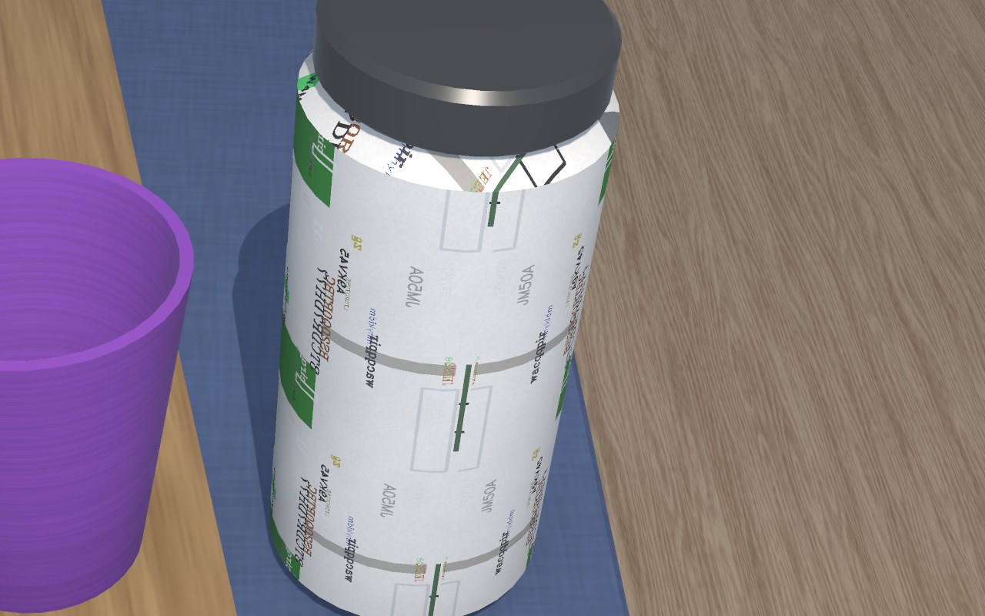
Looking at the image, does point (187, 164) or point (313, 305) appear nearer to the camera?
point (313, 305)

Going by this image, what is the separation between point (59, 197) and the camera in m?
0.42

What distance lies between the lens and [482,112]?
0.34m

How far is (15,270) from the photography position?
0.43 m

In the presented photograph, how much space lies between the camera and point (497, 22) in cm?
35.9

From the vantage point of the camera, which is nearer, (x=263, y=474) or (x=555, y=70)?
(x=555, y=70)

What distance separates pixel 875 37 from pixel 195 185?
80.03 inches

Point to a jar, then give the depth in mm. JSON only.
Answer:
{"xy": [435, 290], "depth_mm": 364}

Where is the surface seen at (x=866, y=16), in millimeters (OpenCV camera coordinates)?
(515, -402, 2511)

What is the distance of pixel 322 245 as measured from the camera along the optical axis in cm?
37.1

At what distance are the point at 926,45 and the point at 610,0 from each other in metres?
0.43

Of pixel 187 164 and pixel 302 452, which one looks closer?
pixel 302 452

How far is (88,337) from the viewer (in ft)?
1.44

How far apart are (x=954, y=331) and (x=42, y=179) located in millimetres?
1694

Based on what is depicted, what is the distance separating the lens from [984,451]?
6.072 feet

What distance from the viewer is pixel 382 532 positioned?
1.346 feet

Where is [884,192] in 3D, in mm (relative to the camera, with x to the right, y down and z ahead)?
(471, -138, 2186)

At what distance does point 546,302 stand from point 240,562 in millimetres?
118
